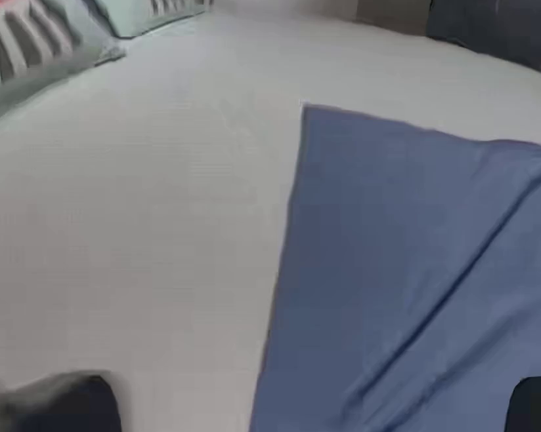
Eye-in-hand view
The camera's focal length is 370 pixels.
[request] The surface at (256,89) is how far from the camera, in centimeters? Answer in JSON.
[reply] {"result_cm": 56.0}
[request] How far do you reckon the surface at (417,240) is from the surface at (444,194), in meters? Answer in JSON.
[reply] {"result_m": 0.090}
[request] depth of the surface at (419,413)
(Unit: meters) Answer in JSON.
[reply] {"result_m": 0.187}
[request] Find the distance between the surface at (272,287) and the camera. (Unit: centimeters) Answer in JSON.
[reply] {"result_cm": 26.0}
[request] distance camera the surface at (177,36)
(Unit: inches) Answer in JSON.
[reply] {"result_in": 32.6}
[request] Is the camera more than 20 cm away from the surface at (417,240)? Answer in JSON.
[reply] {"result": true}
